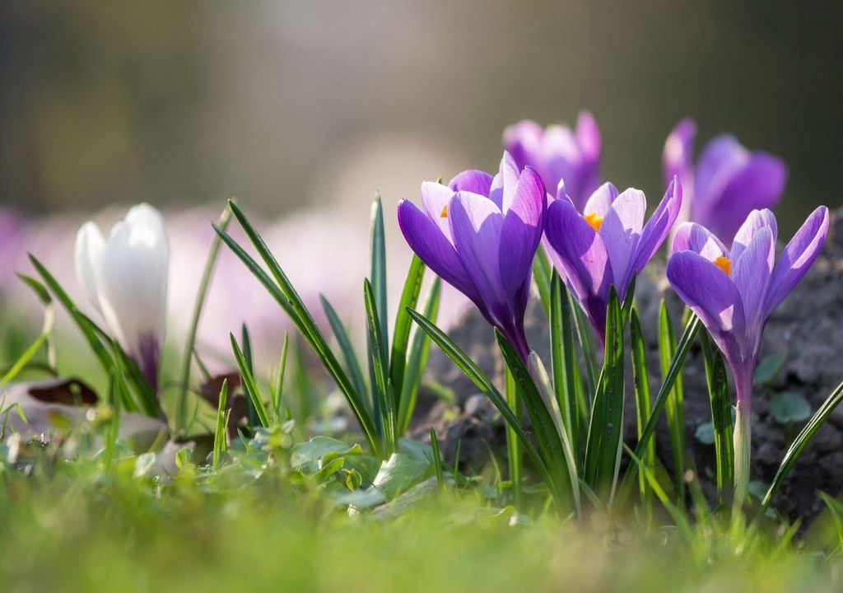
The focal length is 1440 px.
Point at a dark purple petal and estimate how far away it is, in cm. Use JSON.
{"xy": [580, 259], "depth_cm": 37.1}
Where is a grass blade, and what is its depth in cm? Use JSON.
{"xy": [196, 322], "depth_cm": 48.1}
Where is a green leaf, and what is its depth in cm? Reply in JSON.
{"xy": [607, 409], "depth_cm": 37.9}
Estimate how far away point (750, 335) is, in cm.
37.2
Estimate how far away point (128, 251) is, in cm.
46.3
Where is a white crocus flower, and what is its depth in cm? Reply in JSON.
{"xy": [128, 282], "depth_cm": 46.2}
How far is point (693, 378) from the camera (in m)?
0.473
